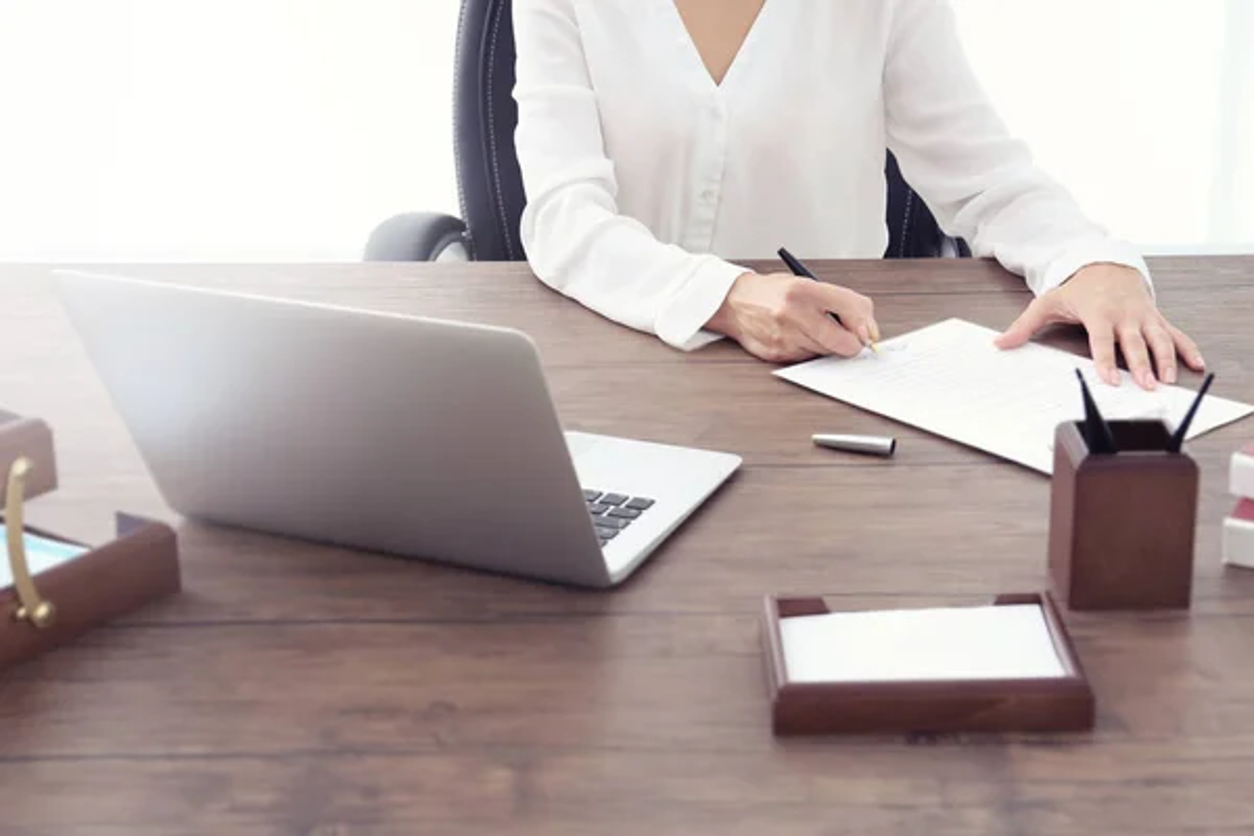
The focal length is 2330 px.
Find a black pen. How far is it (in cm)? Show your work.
Pixel: (807, 274)
Endpoints: (780, 247), (878, 352)
Apparent size = √((878 − 780)² + (352 − 247)²) = 144 px
Real size ≈ 10.9 cm
Depth = focal length × real size / apparent size = 2330 × 10.9 / 144 = 176.4 cm
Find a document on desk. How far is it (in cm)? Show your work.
Pixel: (920, 644)
Endpoints: (784, 646), (1052, 642)
Apparent size = √((1052 − 784)² + (646 − 642)²) = 268 px
Real size ≈ 12.9 cm
Depth = focal length × real size / apparent size = 2330 × 12.9 / 268 = 112.2 cm
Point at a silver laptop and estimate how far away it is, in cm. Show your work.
Pixel: (379, 433)
Endpoints: (72, 320), (680, 521)
Apparent size = √((680 − 72)² + (521 − 320)²) = 640 px
Real size ≈ 33.4 cm
Depth = focal length × real size / apparent size = 2330 × 33.4 / 640 = 121.6 cm
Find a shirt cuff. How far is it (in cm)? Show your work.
Pixel: (1092, 258)
Endpoints: (1046, 270), (1142, 258)
Apparent size = √((1142 − 1046)² + (270 − 258)²) = 97 px
Real size ≈ 7.3 cm
Depth = focal length × real size / apparent size = 2330 × 7.3 / 97 = 175.4 cm
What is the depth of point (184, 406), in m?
1.253
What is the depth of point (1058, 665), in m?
1.100
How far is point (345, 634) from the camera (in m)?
1.182
